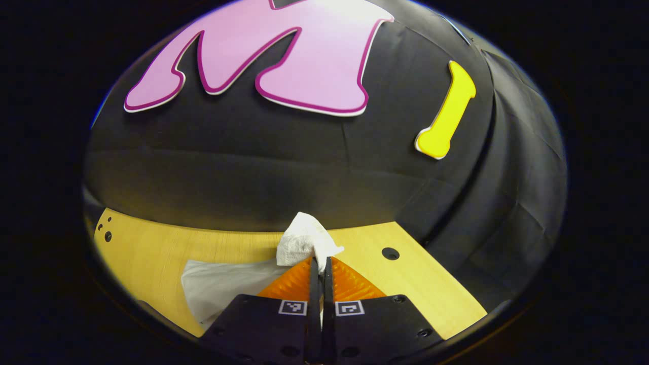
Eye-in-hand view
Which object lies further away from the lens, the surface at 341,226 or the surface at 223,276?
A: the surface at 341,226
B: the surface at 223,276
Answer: A
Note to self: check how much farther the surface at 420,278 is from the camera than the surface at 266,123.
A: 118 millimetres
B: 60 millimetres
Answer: A
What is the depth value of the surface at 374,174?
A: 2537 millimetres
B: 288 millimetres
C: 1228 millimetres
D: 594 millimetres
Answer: B
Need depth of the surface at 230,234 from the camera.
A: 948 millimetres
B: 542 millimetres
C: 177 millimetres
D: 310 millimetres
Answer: D
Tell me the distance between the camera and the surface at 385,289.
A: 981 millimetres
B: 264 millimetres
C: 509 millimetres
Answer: B
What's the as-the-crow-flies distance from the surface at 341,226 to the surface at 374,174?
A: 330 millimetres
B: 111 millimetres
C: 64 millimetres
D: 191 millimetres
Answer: D
